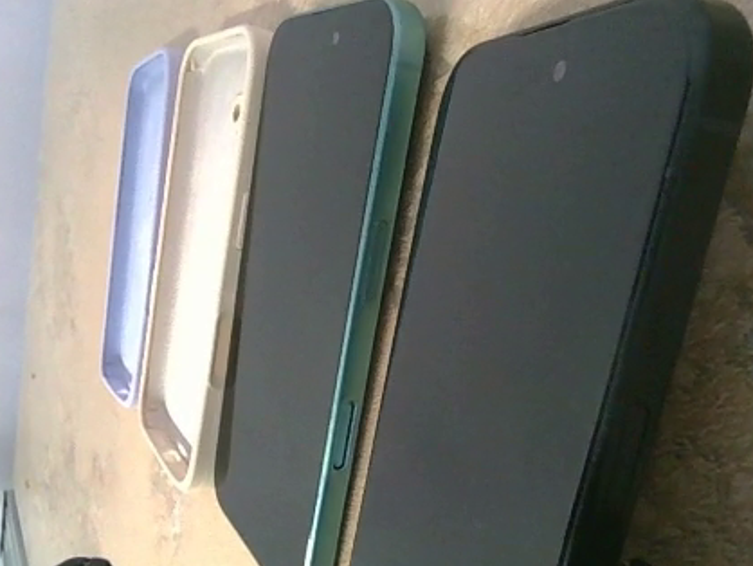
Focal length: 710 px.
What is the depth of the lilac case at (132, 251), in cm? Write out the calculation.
Actual size ≈ 15.4 cm
Endpoints: (116, 397), (156, 54)
Size in pixels = √((156 − 116)² + (397 − 54)²) = 345 px
Depth = focal length × actual size / size in pixels = 710 × 15.4 / 345 = 31.7 cm
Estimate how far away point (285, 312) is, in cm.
18.6
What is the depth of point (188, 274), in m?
0.27
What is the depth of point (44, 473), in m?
0.59
